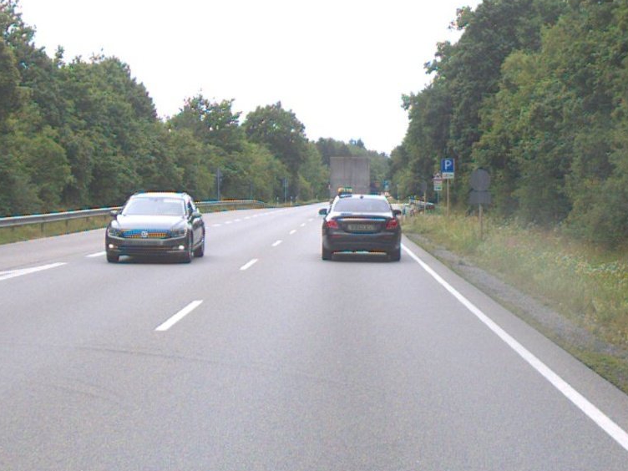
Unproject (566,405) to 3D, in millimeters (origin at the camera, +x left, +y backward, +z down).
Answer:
(-1851, -9838, 1187)

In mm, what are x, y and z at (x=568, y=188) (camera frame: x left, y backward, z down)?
(-8825, -46480, -1561)

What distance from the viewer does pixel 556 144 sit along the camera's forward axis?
2070 inches

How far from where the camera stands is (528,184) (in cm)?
5785

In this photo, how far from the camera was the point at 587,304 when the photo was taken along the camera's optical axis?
62.0 ft

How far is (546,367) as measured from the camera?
11.9m

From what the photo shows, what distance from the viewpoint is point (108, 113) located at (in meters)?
79.0

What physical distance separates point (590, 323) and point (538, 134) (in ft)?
124

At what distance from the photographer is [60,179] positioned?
68.1 metres

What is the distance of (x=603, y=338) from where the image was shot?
583 inches

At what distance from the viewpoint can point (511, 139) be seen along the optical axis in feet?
203

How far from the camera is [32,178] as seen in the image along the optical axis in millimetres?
63640

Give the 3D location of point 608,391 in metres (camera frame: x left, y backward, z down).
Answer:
(-2.30, -10.49, 1.16)
